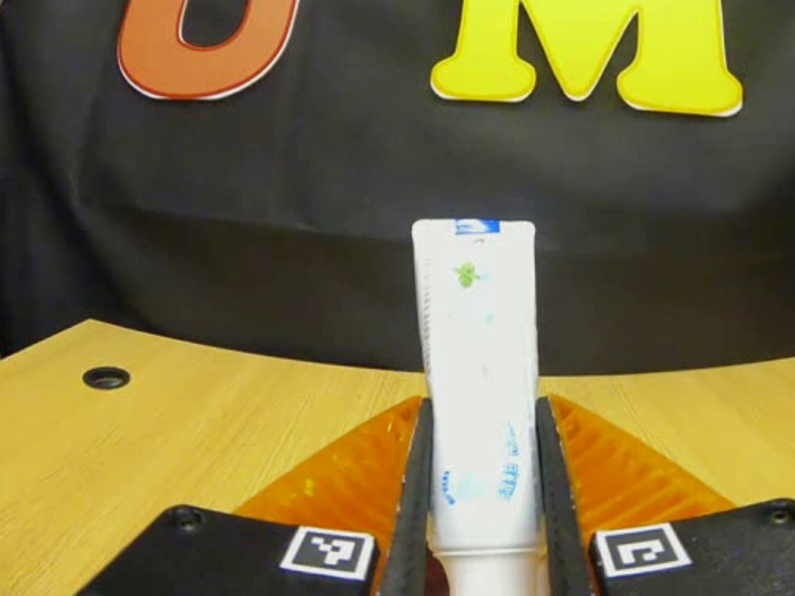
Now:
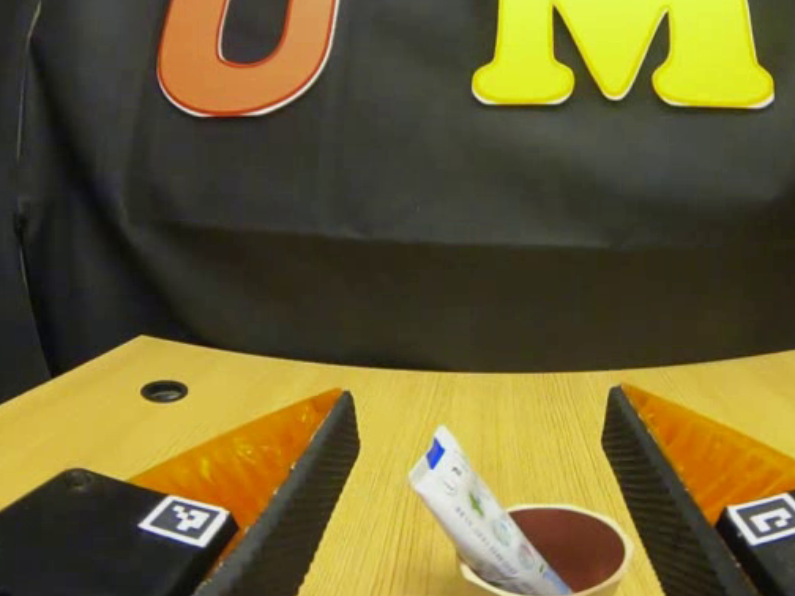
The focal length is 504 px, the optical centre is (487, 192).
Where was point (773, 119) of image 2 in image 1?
[740, 128]
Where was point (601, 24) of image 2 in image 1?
[568, 22]
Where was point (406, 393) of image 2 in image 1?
[350, 391]
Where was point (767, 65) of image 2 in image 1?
[737, 72]
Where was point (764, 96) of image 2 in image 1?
[732, 104]
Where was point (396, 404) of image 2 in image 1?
[339, 401]
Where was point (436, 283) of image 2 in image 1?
[382, 279]
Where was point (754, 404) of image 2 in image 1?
[703, 418]
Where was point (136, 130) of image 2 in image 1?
[92, 110]
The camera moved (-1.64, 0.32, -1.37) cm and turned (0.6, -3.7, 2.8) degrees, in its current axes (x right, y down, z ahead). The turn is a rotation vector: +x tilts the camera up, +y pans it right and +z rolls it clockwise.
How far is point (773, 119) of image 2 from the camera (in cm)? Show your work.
Match in image 1: (740, 128)
Lens distortion: too large to triangulate
Estimated depth ≈ 51.2 cm
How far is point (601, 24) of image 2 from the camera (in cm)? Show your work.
Match in image 1: (568, 22)
Lens distortion: too large to triangulate
Estimated depth ≈ 52.7 cm
